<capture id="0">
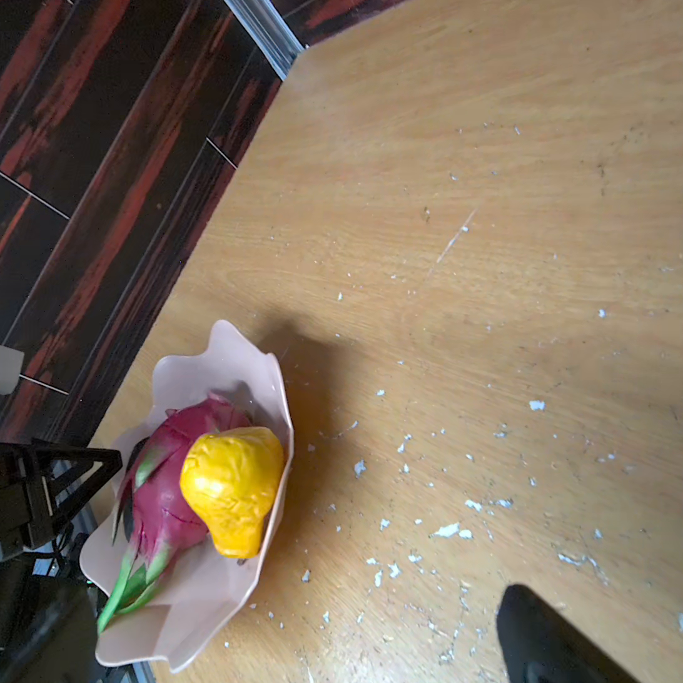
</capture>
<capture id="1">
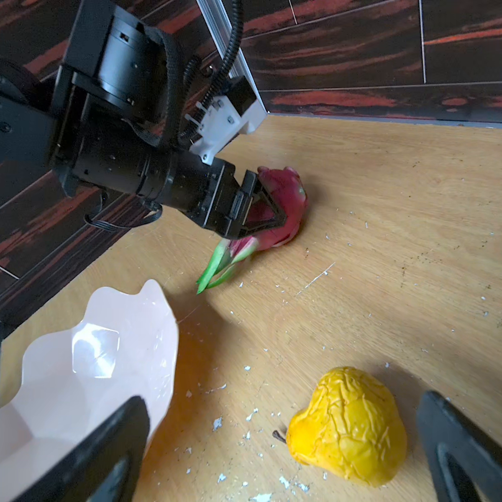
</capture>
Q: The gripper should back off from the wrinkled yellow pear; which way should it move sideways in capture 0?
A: Right
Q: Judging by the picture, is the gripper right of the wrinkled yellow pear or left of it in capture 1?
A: Left
